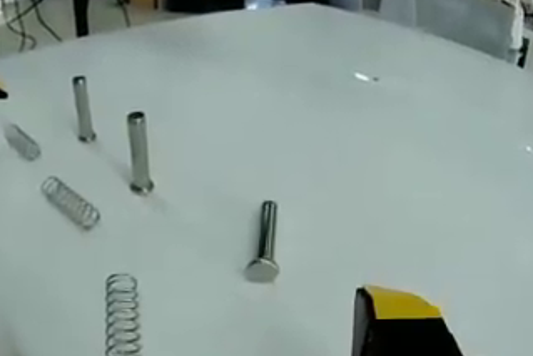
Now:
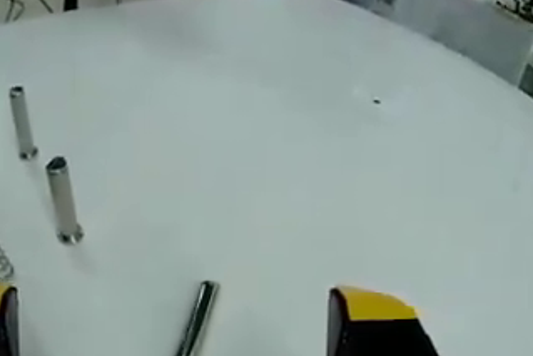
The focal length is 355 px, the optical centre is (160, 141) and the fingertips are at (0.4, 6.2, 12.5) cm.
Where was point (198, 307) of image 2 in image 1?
[267, 218]
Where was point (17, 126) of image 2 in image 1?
[78, 111]
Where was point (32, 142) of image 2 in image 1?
[91, 128]
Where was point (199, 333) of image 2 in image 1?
[272, 234]
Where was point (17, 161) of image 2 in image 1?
[78, 143]
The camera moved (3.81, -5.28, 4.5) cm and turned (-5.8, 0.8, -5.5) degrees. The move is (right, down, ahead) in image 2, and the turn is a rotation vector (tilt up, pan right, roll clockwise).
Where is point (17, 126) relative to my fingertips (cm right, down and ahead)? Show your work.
Same point in image 1: (78, 111)
Lens distortion: too large to triangulate
Depth ≈ 24.9 cm
Right of the camera ≈ -10.6 cm
Down from the camera ≈ -1.1 cm
From the fingertips = (right, down, depth) - fingertips = (-10.6, -1.1, 24.9) - (0.4, 6.2, 12.5) = (-11.0, -7.3, 12.4) cm
Between the fingers? no
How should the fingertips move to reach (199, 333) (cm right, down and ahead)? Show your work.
Same point in image 1: (272, 234)
Lens distortion: too large to triangulate
Depth ≈ 15.5 cm
Right of the camera ≈ 1.9 cm
Down from the camera ≈ 9.4 cm
From the fingertips = (right, down, depth) - fingertips = (1.9, 9.4, 15.5) - (0.4, 6.2, 12.5) = (1.5, 3.2, 3.0) cm
Between the fingers? no
